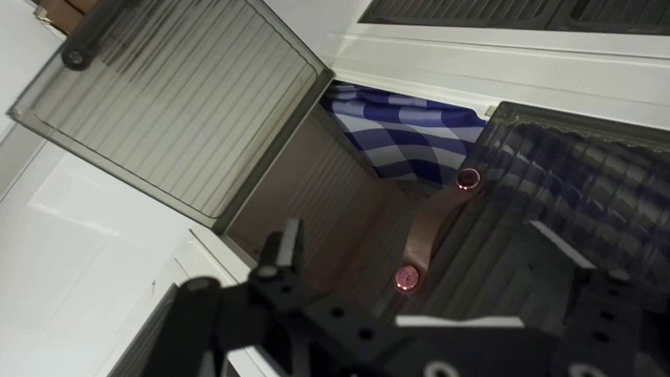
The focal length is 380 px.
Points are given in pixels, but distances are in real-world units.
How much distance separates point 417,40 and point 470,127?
87mm

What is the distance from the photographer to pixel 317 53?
0.411m

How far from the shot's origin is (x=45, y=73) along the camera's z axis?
0.289 meters

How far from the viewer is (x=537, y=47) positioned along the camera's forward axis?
261mm

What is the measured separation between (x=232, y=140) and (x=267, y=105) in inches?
1.95

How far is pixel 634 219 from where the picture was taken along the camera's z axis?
0.219m

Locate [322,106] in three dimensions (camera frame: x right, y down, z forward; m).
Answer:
(-0.014, -0.094, 0.438)

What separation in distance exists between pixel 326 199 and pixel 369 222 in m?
0.104

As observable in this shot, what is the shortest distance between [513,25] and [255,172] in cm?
25.4

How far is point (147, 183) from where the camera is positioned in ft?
1.116

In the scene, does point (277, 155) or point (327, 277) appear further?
point (327, 277)

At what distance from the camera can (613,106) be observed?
0.726 feet

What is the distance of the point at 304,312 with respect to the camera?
0.300 ft

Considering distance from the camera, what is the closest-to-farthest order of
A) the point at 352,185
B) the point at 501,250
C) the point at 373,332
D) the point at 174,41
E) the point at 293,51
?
the point at 373,332
the point at 501,250
the point at 174,41
the point at 293,51
the point at 352,185

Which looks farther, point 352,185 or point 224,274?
point 352,185

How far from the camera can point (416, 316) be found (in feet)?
0.769

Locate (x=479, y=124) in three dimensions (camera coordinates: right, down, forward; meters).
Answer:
(0.119, -0.052, 0.314)

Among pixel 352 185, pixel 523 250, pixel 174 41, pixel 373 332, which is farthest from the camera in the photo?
pixel 352 185

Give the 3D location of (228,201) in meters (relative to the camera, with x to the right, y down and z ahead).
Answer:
(-0.104, 0.013, 0.377)

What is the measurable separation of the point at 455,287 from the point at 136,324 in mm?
310

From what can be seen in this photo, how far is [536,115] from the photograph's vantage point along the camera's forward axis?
25.2 centimetres

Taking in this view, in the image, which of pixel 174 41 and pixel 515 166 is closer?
pixel 515 166

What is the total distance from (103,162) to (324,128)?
0.783ft
